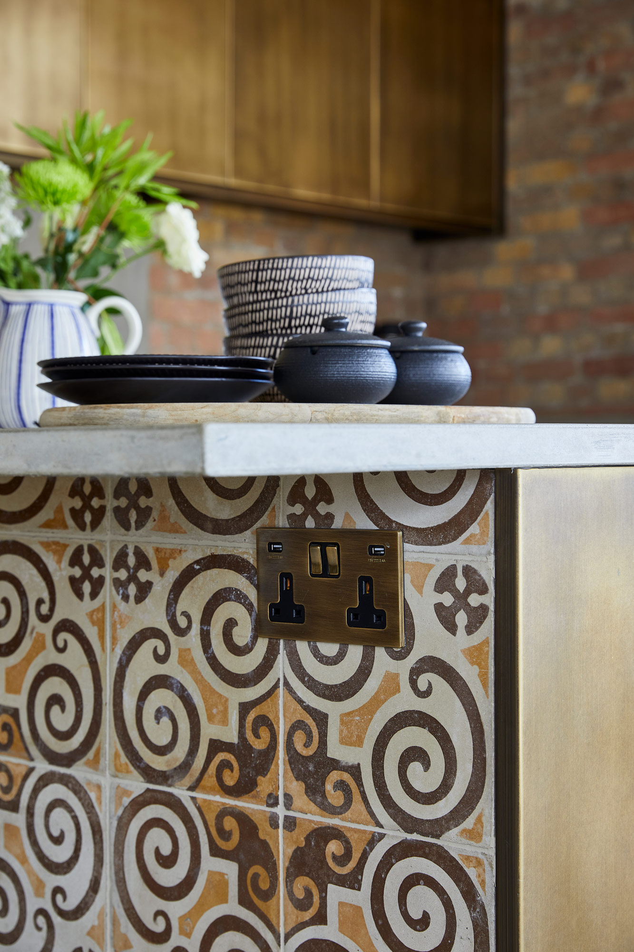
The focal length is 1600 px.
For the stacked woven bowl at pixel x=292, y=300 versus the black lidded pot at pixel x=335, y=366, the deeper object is the stacked woven bowl.
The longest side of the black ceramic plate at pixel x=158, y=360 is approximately 0.2 meters.
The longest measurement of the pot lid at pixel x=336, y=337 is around 0.1 meters.
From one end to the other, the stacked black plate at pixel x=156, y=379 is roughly 0.2 meters.
